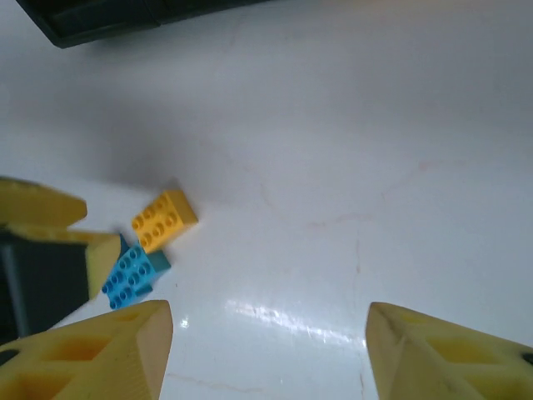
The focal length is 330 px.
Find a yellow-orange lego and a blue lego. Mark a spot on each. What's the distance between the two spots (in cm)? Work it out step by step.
Yellow-orange lego: at (169, 216), depth ≈ 25.2 cm
Blue lego: at (132, 277), depth ≈ 27.3 cm
Gap across the image ≈ 6.4 cm
Depth gap = 27.3 − 25.2 = 2.1 cm
Straight-line distance = √(gap across the image² + depth gap²) = √(6.4² + 2.1²) = 6.7 cm
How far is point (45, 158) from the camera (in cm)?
35.3
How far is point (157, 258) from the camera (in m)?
0.277
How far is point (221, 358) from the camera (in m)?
0.264
